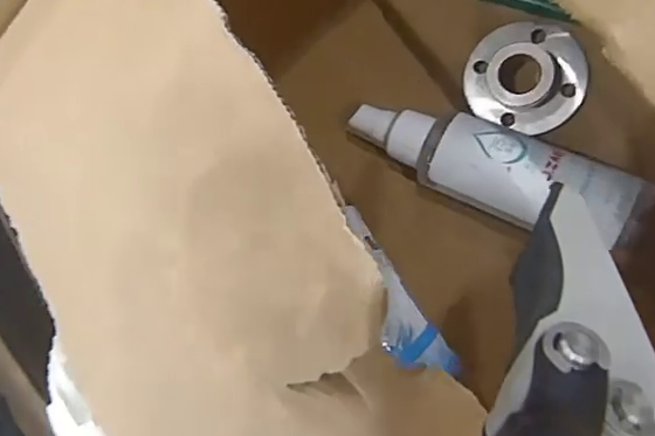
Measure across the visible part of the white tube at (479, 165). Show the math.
Actual span ≈ 14.3 cm
Endpoints: (350, 118), (638, 224)
Span in pixels = √((638 − 350)² + (224 − 118)²) = 307 px
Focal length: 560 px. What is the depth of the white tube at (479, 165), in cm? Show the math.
Depth = focal length × actual span / span in pixels = 560 × 14.3 / 307 = 26.1 cm
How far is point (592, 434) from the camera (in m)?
0.073
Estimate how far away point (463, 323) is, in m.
0.280
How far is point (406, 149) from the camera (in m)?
0.283
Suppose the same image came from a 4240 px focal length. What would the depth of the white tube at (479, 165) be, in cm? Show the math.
Depth = focal length × actual span / span in pixels = 4240 × 14.3 / 307 = 197.5 cm
